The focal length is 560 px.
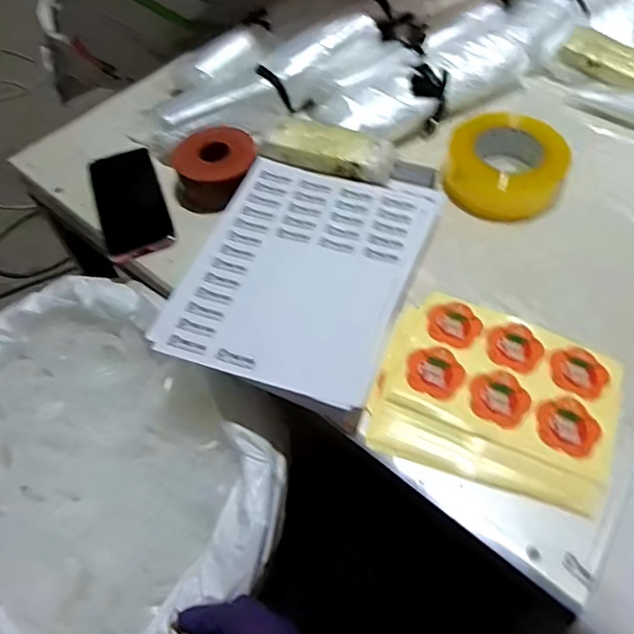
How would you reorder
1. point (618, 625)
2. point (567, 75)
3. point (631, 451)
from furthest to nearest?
1. point (567, 75)
2. point (631, 451)
3. point (618, 625)

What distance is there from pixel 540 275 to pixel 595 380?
0.415 ft

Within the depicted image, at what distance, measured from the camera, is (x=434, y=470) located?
49.6 centimetres

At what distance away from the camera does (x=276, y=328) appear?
21.05 inches

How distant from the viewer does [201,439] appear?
1.988 feet

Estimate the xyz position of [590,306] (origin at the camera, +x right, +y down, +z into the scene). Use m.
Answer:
(0.281, -0.013, 0.572)

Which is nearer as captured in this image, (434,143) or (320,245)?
(320,245)

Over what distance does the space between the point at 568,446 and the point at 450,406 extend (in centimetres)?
10.2

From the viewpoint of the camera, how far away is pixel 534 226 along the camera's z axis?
621 mm

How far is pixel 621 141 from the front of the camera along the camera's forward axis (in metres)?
0.69

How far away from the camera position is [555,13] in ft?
2.54

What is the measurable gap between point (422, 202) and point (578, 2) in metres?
0.50

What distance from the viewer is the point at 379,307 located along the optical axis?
55.1cm

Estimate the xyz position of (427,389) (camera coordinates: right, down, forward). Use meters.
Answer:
(0.101, 0.064, 0.517)

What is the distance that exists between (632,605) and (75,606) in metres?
0.46

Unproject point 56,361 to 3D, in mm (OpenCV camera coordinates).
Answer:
(-285, 46, 632)

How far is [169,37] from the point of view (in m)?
0.97

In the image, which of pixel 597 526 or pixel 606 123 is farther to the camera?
pixel 606 123

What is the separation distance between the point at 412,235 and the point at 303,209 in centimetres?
12.2

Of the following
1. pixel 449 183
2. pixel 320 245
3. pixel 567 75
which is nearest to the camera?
pixel 320 245

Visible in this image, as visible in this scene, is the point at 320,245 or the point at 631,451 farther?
the point at 320,245

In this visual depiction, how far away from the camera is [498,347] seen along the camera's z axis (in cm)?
53.7

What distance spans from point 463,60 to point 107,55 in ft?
2.34
